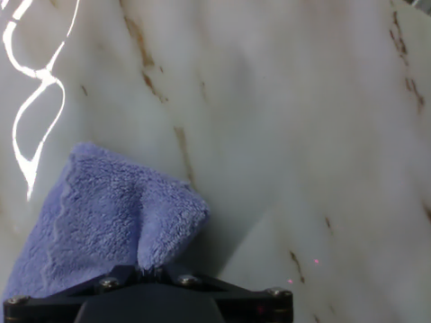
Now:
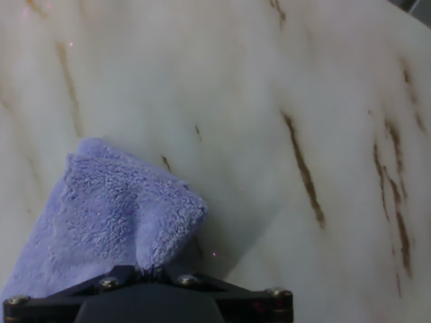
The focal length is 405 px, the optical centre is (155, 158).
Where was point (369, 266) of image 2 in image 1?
out of view
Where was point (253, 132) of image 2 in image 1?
[391, 227]
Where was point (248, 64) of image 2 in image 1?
[385, 152]
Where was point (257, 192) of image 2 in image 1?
[396, 295]
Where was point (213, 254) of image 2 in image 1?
out of view
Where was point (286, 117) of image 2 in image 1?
[428, 211]
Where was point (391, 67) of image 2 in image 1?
out of view
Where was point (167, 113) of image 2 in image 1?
[294, 204]
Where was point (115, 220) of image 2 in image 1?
moved
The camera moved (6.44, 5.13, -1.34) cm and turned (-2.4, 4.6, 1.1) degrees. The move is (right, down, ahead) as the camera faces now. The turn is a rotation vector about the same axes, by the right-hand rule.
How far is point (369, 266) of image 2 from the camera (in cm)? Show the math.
Match in image 1: out of view, so can't triangulate
Depth ≈ 30.1 cm
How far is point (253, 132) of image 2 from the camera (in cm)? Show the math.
Match in image 1: (391, 227)
Lens distortion: small
With the camera's turn undone = (391, 227) rotated by (2.4, -4.6, -1.1) degrees = (349, 203)
Parallax in x = 349 − 253 = 96 px
Pixels from centre = 349 − 155 = 194 px
Depth = (focal length × move right − pixels from centre × move ahead) ÷ parallax = (405 × 6.44 − 194 × (-1.34)) ÷ 96 = (2608.2 − (-259.96)) ÷ 96 = 2868.16 ÷ 96 = 29.9 cm
